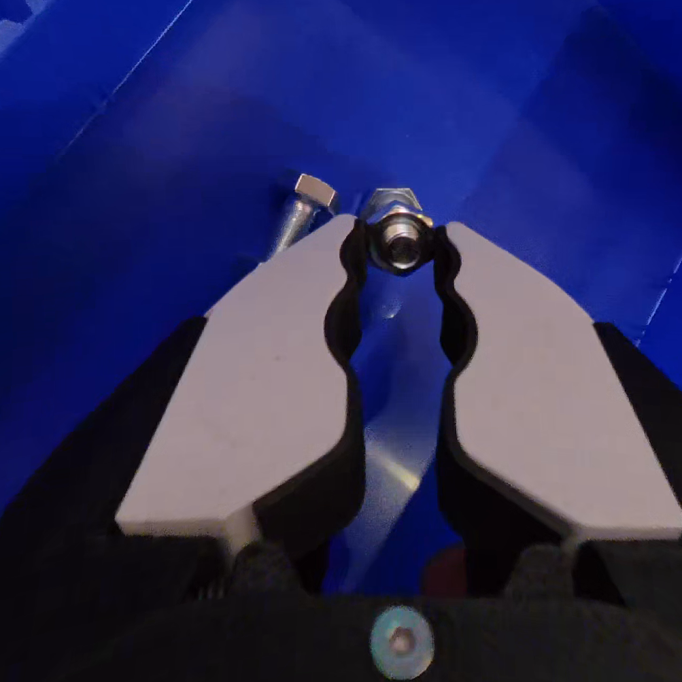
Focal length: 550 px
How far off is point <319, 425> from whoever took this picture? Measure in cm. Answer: Depth: 7.9cm.
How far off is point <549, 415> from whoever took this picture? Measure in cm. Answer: Depth: 7.7cm.
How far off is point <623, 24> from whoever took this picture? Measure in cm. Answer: Depth: 17.1cm.
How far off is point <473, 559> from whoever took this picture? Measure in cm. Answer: Depth: 14.7cm.
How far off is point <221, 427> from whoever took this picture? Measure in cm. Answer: Depth: 8.0cm.
